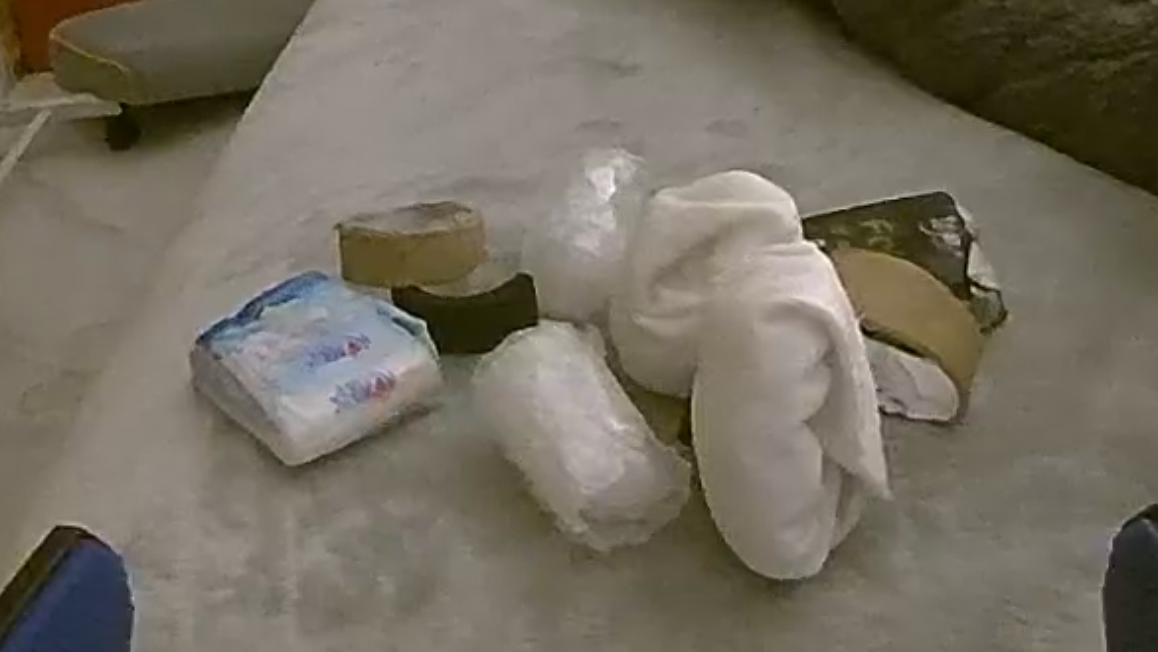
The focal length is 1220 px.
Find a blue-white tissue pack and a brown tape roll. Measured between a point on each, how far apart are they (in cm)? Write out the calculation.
Blue-white tissue pack: pixel (317, 364), depth ≈ 33.8 cm
Brown tape roll: pixel (408, 247), depth ≈ 37.5 cm
Offset across the image ≈ 3.7 cm
Depth offset = 37.5 - 33.8 = 3.7 cm
Distance = √(offset across the image² + depth offset²) = √(3.7² + 3.7²) = 5.2 cm
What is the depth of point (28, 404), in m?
1.033
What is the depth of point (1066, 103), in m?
0.446
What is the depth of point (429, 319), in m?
0.369
